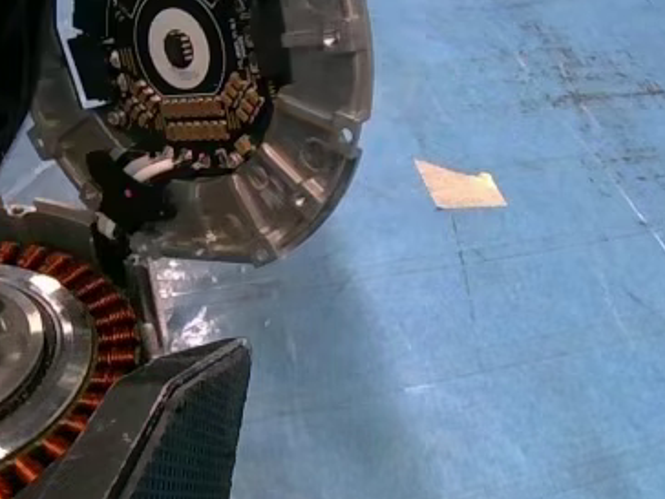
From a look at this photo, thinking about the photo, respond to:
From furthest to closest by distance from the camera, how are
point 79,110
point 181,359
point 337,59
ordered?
point 79,110 → point 337,59 → point 181,359

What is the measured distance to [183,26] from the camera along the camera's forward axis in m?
0.146

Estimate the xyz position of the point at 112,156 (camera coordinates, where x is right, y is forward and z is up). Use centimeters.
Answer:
(-4.8, 16.6, 2.0)

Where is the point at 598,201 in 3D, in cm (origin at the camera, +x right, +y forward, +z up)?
(9.1, 24.0, 1.6)

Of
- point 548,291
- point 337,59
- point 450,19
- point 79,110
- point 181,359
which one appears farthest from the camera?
point 450,19

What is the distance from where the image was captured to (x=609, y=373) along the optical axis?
188mm

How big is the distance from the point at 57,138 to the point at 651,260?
6.78 inches

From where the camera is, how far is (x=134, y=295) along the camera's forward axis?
0.547ft

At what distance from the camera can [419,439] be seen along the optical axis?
0.565ft

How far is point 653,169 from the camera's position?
259 millimetres

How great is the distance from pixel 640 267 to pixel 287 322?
0.363ft

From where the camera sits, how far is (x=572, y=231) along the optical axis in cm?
22.8

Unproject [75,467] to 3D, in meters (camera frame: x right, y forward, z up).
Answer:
(-0.024, 0.070, -0.021)

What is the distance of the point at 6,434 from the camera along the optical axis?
5.45 inches

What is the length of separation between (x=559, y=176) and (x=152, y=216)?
0.487ft

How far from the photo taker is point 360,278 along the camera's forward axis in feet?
0.693

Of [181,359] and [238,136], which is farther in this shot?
[238,136]

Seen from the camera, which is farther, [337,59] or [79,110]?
[79,110]

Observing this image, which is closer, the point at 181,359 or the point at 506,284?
the point at 181,359

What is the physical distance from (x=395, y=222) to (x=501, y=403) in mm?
72

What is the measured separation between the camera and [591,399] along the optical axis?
0.595ft

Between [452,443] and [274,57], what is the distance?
98mm

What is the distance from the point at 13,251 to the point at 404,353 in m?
0.098
